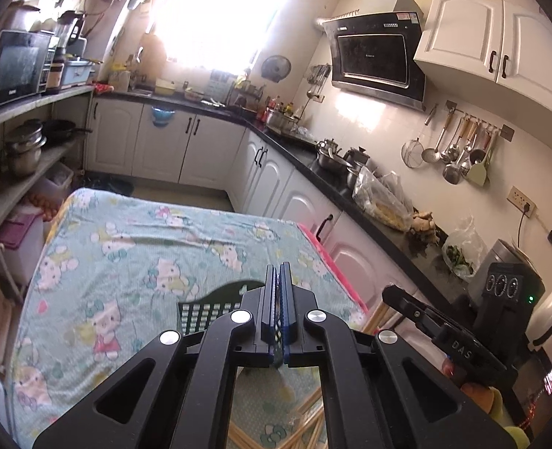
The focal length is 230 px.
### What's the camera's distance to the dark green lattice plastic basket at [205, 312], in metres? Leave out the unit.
0.284

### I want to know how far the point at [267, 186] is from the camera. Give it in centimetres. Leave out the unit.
128.9

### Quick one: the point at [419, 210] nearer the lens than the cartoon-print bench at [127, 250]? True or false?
False

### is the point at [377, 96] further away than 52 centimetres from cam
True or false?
True

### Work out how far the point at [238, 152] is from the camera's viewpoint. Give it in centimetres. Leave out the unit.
174.2

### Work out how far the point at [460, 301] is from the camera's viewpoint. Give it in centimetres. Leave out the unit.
43.1

